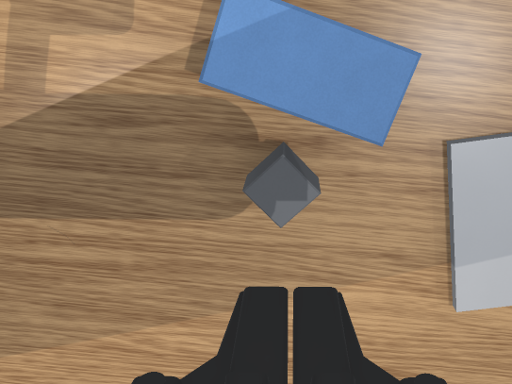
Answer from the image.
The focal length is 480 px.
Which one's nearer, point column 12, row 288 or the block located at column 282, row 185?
the block located at column 282, row 185
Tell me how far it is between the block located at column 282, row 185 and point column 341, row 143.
3.6 cm
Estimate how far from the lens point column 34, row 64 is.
20.8 cm
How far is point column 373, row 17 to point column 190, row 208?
11.5 cm
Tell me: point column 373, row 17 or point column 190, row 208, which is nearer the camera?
point column 373, row 17
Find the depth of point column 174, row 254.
23.3 cm
